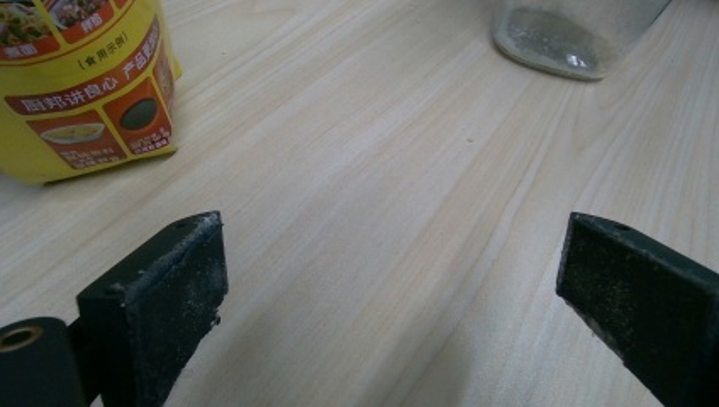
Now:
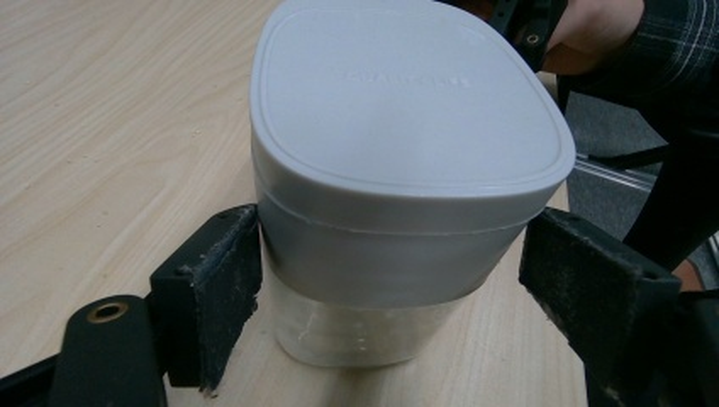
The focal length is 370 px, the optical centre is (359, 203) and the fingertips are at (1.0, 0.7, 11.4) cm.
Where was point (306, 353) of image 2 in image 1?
[511, 42]
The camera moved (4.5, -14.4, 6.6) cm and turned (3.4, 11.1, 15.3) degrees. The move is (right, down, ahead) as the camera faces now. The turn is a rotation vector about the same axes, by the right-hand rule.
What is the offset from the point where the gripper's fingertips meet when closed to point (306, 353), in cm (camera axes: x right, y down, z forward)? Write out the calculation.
Match in image 1: (511, 42)
Lens distortion: small
Without the rotation = (511, 42) rotated by (-3.4, -11.1, -15.3) degrees = (390, 51)
Parallax in y = 51 - 353 = -302 px
Pixels from centre = 51 - 203 = -152 px
Depth = (focal length * move down - pixels from centre * move ahead) / parallax = (370 * (-14.4) - (-152) * 6.6) / (-302) = (-5328 - (-1003.2)) / (-302) = -4324.8 / (-302) = 14.3 cm
Right of the camera = (x - centre x) * depth / focal length = (306 - 359) * 14.3 / 370 = -2.0 cm
Down from the camera = (y - centre y) * depth / focal length = (353 - 203) * 14.3 / 370 = 5.8 cm
Offset = (right, down, depth) - fingertips = (-2.0, 5.8, 14.3) - (1.0, 0.7, 11.4) = (-3.0, 5.1, 2.9) cm
Between the fingers? no
